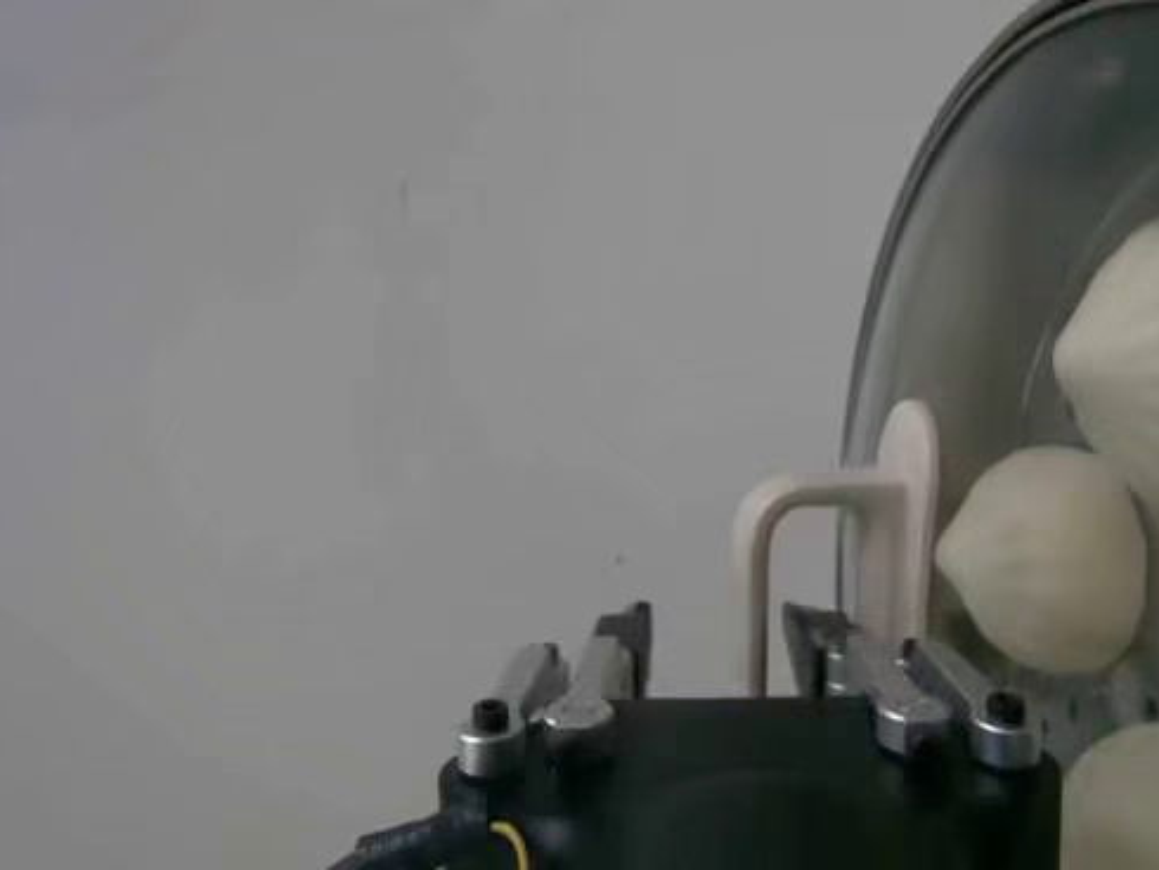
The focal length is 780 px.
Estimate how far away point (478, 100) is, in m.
0.457
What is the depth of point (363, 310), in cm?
47.3
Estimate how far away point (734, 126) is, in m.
0.462
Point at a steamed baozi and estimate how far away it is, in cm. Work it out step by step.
Location: (1041, 544)
Endpoints: (992, 466), (1116, 656)
Span in pixels = √((1116 − 992)² + (656 − 466)²) = 227 px
Physical span ≈ 7.0 cm
Depth = focal length × physical span / span in pixels = 780 × 7.0 / 227 = 24.1 cm
